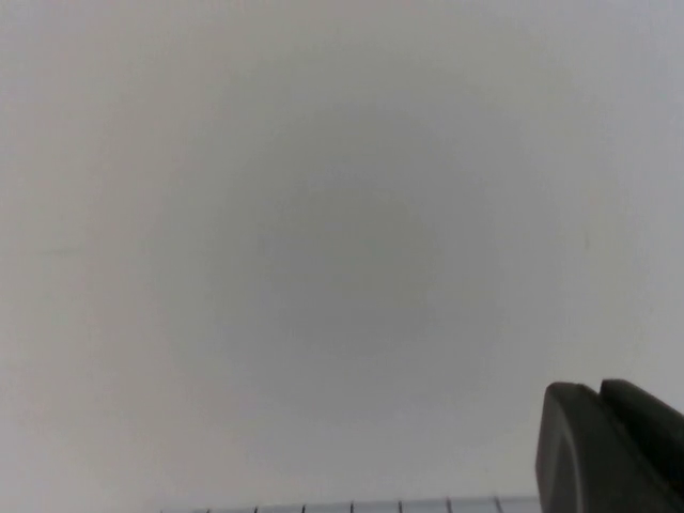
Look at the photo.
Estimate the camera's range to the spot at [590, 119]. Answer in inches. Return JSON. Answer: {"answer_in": 22.6}
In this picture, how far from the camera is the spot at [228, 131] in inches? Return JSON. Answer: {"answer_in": 22.7}
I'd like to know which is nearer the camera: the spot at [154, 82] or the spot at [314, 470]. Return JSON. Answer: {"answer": "spot at [154, 82]"}
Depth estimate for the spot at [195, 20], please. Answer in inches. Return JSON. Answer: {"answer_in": 21.9}
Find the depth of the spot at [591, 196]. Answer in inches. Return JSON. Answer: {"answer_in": 23.2}
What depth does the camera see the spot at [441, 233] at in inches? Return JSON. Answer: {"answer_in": 23.6}
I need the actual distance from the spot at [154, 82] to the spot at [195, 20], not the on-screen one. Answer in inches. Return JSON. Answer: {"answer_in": 2.5}
